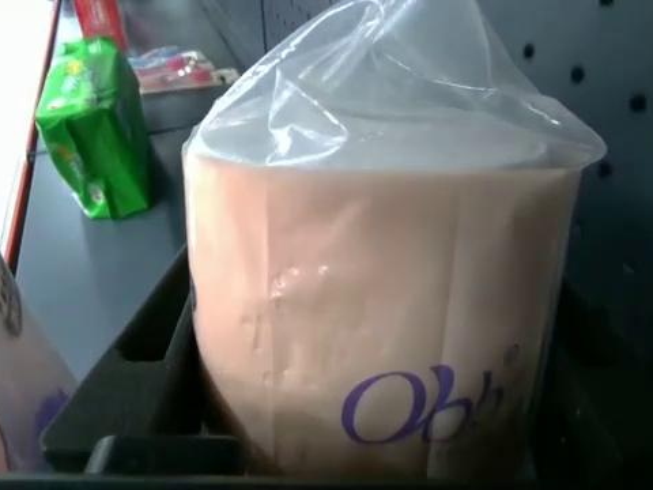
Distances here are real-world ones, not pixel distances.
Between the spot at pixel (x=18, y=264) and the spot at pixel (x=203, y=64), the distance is 44.8 centimeters.
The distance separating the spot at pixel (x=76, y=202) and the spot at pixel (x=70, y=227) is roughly 4.3 centimeters.
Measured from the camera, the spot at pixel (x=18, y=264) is 38.5 centimeters away.
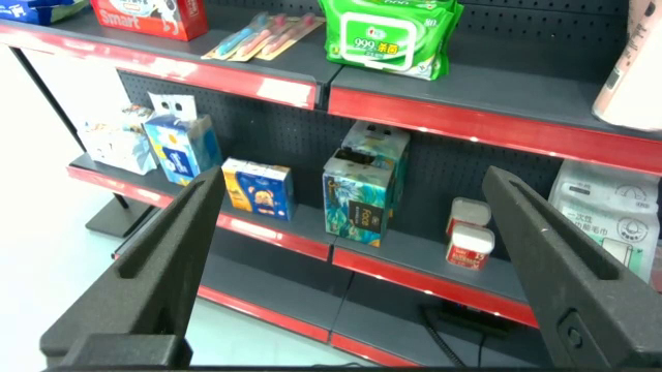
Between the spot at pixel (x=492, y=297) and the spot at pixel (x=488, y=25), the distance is 53.0 centimeters.
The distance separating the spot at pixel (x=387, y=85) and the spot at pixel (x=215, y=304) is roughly 96.7 centimeters.
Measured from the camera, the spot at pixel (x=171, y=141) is 80.1 centimeters away.
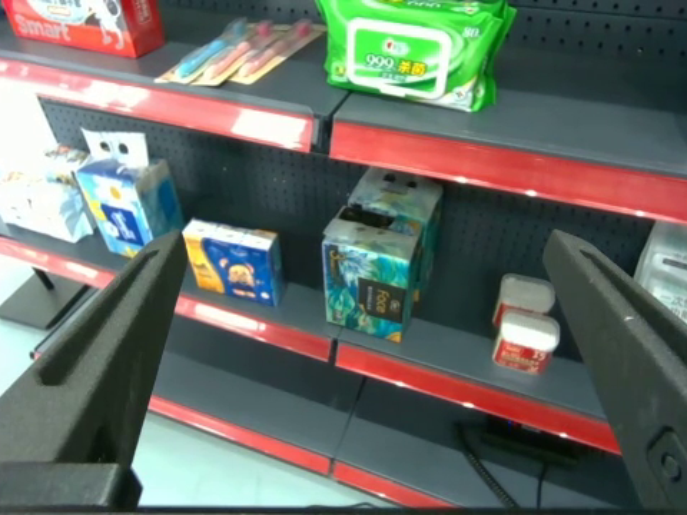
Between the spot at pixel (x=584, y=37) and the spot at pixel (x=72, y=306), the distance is 144.3 centimeters.
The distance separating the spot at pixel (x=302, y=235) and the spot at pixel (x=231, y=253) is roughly 22.5 centimeters.
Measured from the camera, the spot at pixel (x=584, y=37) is 63.5 centimeters away.
